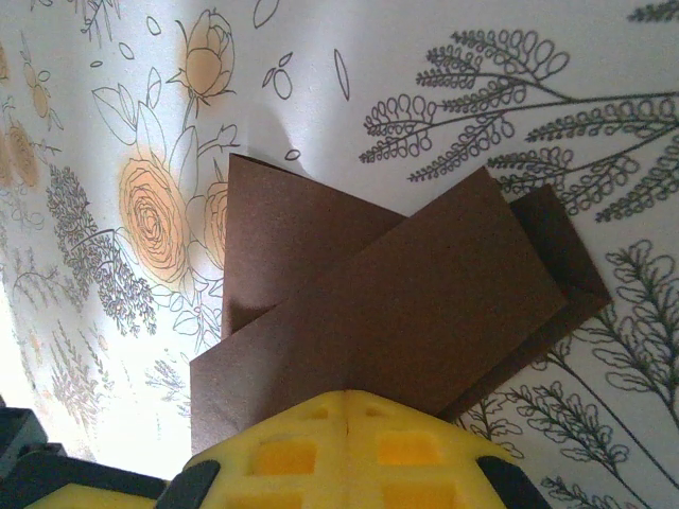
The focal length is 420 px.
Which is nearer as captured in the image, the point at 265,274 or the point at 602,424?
the point at 602,424

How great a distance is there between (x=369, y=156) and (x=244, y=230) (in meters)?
0.04

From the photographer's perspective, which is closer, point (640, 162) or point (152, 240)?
point (640, 162)

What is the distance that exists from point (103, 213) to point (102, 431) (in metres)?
0.15

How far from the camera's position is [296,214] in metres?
0.09

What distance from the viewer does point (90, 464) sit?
0.11 meters

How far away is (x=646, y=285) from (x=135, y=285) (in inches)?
5.81

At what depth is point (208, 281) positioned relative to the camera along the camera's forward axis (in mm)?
116

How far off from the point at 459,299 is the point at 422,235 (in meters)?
0.01

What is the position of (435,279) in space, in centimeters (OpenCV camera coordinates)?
(1.6, 0.4, 7.1)

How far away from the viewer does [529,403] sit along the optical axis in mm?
67

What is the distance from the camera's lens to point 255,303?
0.10 m

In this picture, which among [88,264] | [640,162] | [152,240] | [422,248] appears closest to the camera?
[640,162]

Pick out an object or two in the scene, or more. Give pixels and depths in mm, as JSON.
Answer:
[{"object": "printed orange rose", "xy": [154, 217], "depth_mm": 125}]

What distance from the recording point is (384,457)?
0.07m

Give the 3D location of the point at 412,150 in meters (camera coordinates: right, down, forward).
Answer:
(0.011, -0.017, 0.067)

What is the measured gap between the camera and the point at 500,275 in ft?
0.21

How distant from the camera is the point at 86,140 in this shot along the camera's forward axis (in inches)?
5.50
